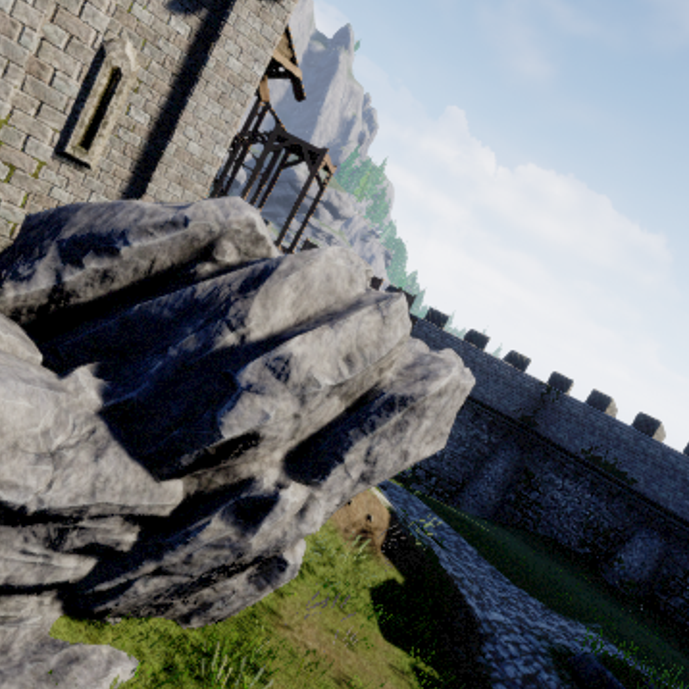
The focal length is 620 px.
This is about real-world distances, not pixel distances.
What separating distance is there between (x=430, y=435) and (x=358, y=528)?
6.29m

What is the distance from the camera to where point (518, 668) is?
1380 cm

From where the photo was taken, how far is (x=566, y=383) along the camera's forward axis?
38282mm

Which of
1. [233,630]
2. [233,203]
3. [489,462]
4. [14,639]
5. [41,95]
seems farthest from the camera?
[489,462]

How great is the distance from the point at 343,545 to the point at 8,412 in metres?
9.37

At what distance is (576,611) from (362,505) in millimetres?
11279

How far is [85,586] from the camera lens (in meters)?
6.61

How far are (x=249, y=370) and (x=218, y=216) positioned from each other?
2054 millimetres

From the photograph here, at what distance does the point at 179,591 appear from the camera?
7532mm

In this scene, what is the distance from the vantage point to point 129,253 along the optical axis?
689cm

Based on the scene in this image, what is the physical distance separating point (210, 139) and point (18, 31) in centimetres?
459

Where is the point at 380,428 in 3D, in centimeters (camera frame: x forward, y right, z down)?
(739, 41, 103)

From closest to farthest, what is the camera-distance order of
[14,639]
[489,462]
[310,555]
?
[14,639]
[310,555]
[489,462]

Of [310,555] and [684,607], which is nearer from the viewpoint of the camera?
[310,555]

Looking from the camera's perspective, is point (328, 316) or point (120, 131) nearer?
point (328, 316)

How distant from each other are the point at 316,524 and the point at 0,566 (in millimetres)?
3497

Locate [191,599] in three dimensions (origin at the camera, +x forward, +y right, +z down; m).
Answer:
(8.09, -2.09, 3.47)

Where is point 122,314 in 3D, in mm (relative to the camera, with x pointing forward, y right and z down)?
(6932, -2543, -322)

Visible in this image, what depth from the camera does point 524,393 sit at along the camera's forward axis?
34446 millimetres

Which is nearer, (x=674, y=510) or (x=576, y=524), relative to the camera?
(x=674, y=510)

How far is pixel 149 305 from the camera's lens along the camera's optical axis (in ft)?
22.8

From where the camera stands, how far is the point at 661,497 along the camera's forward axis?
28653mm

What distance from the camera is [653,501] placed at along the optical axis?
28.8 metres
